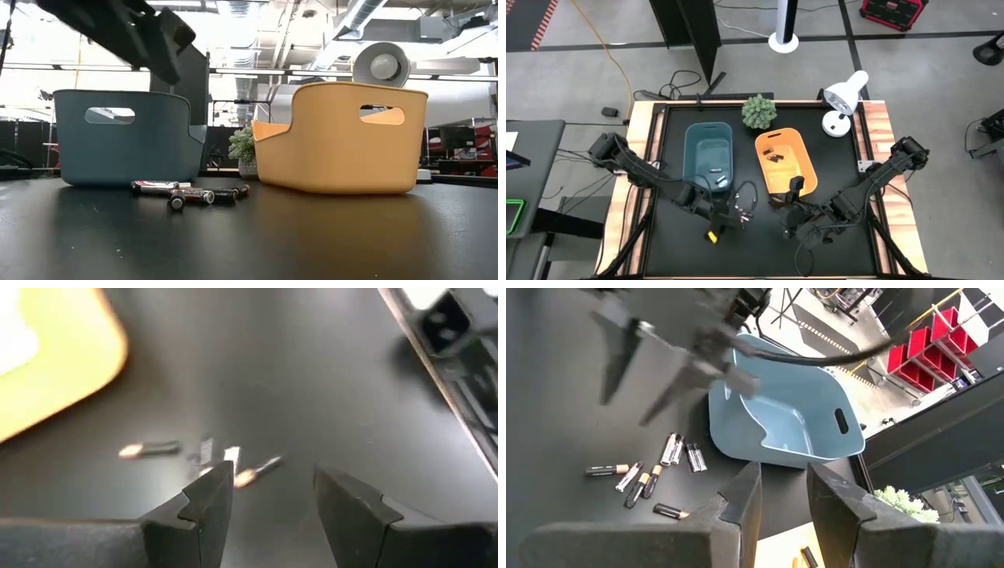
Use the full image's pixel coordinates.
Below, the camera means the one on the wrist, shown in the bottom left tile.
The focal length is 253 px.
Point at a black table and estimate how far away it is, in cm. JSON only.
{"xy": [312, 380], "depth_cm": 22.8}
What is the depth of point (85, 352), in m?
0.184
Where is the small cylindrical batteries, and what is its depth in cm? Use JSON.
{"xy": [207, 448], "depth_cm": 20.7}
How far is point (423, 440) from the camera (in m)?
0.213
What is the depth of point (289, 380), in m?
0.228
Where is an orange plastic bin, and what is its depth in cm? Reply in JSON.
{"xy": [54, 358], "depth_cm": 16.7}
